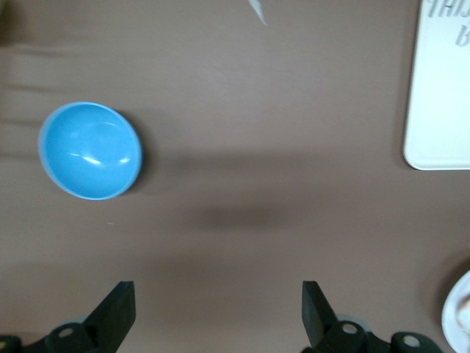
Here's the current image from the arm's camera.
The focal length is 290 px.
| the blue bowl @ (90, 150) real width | 13.9 cm |
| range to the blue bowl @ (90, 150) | 42.3 cm |
